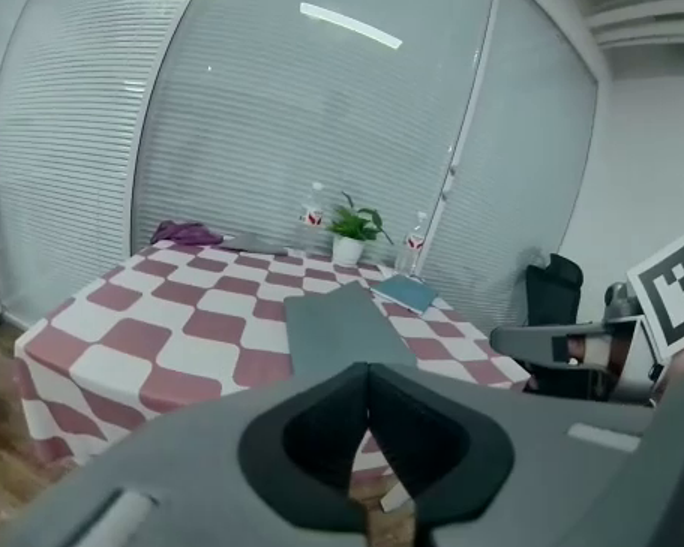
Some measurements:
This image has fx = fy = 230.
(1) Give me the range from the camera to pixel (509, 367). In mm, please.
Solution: 367 mm
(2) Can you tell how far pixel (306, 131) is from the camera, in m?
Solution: 0.639 m
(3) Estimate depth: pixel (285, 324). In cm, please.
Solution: 36.8 cm
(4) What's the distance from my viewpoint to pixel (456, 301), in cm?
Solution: 103.8 cm
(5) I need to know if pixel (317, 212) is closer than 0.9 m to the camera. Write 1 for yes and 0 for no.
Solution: 1
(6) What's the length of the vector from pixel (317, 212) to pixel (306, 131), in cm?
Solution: 27.3 cm
